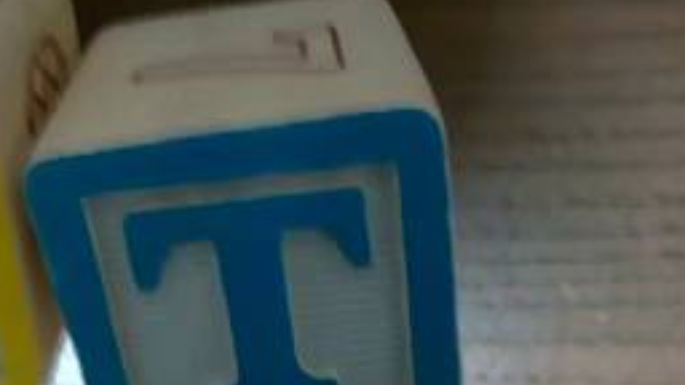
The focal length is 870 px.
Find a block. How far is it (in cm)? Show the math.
Pixel: (239, 180)
Edge pixels: (49, 261), (448, 201)
Size in the image = √((448 − 49)² + (261 − 201)²) = 403 px
Actual size ≈ 2.9 cm
Distance = focal length × actual size ÷ size in the image = 870 × 2.9 ÷ 403 = 6.3 cm
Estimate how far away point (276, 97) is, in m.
0.063
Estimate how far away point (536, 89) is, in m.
0.090
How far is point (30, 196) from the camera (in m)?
0.061
